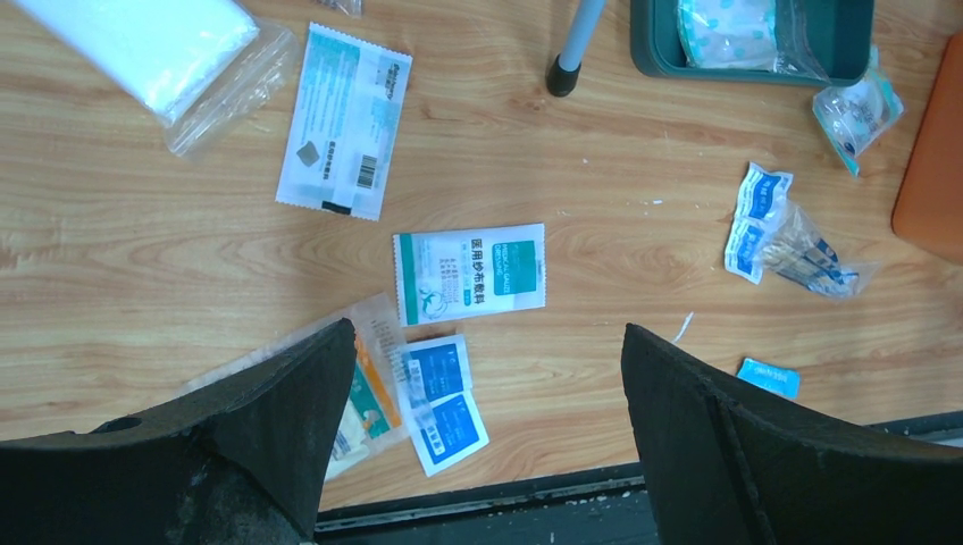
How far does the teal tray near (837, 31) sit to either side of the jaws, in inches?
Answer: Right by 11.4 inches
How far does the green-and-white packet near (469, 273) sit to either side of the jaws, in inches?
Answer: Left by 0.5 inches
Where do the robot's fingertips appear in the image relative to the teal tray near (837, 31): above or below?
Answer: Below
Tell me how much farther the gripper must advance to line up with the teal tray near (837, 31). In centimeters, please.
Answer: About 33.5 centimeters
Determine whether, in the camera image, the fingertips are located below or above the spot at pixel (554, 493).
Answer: Above
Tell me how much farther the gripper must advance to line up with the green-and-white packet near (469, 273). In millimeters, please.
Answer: About 127 millimeters
